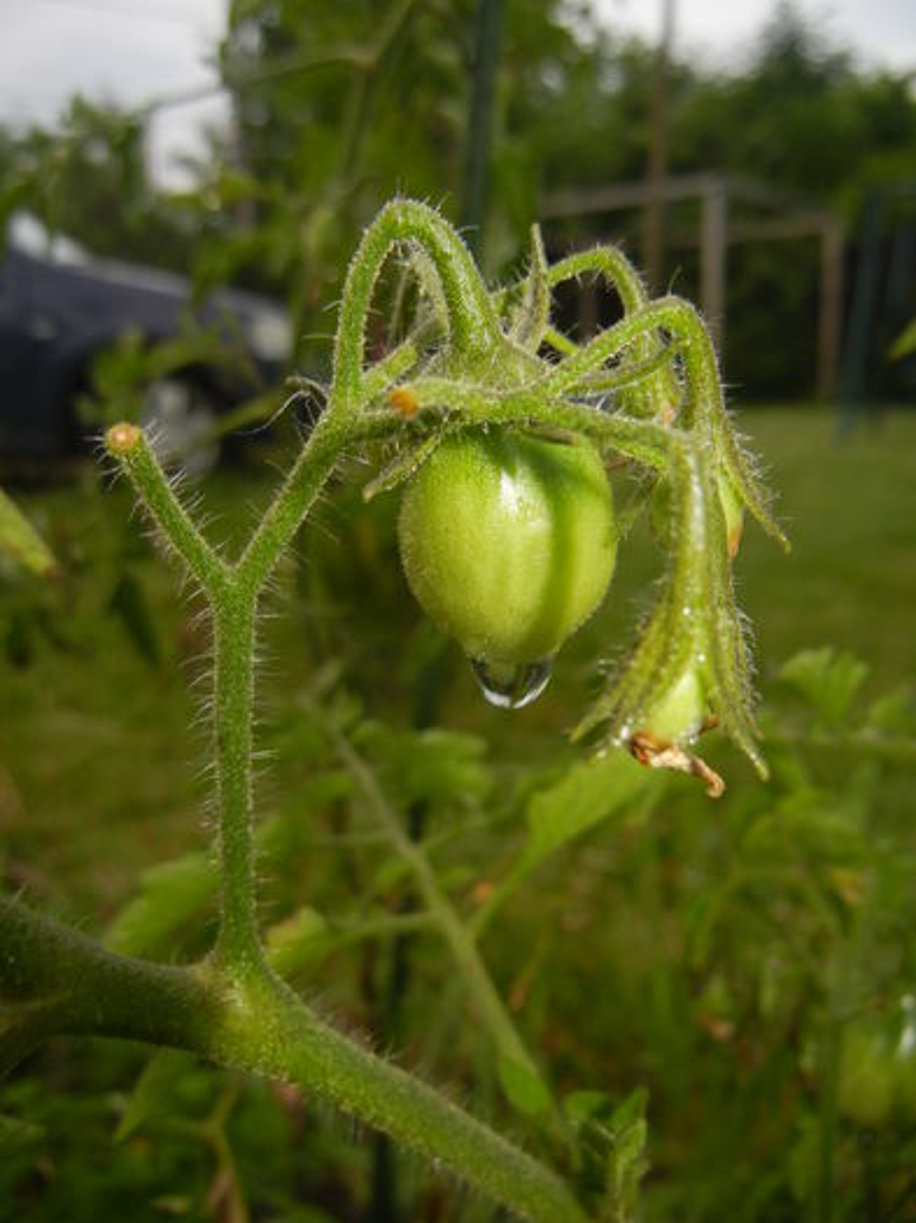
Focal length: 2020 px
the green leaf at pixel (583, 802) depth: 8.1 in
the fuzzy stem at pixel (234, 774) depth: 6.1 in
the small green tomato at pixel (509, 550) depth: 6.1 in
